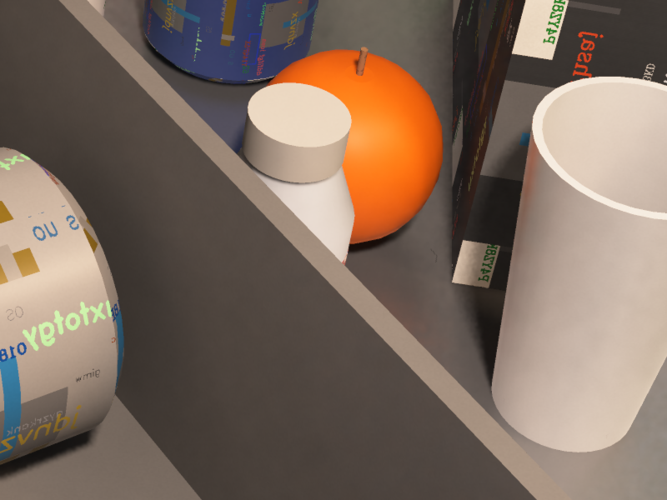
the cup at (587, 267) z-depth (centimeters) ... 60.7
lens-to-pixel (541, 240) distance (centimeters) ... 61.6
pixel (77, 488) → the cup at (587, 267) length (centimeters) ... 16.5
